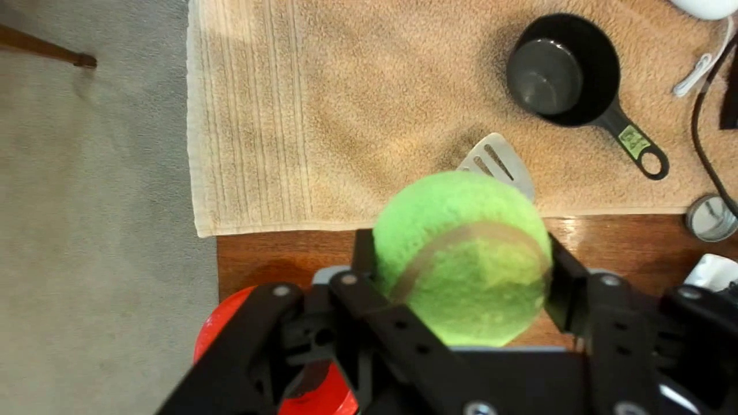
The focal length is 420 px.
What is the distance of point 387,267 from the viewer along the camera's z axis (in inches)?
5.58

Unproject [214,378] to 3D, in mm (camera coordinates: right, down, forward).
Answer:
(-31, 34, 84)

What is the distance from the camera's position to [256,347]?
9.3 centimetres

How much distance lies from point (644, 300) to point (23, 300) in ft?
5.213

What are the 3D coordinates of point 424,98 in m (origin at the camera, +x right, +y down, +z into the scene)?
(0.046, -0.097, 0.371)

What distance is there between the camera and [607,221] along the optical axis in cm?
39.3

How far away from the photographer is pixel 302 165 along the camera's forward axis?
1.241 feet

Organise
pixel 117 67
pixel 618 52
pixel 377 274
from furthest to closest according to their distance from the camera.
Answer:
pixel 117 67, pixel 618 52, pixel 377 274

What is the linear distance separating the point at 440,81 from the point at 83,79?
117.6cm

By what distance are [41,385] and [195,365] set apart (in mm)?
1622

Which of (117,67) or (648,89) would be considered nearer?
(648,89)

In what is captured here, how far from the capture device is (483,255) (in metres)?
0.135

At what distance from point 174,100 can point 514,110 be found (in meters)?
1.058

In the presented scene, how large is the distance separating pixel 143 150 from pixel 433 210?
124.5cm

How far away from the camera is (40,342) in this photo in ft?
4.149

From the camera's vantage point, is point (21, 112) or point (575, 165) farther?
point (21, 112)

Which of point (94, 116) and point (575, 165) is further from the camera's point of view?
point (94, 116)

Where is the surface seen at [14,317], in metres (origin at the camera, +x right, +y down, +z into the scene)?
(-1.054, 0.321, 1.249)

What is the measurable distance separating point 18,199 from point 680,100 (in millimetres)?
1513

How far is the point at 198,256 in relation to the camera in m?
1.241

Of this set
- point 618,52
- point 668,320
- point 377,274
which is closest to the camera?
point 668,320

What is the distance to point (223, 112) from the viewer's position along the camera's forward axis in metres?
0.374

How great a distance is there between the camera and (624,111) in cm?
37.1
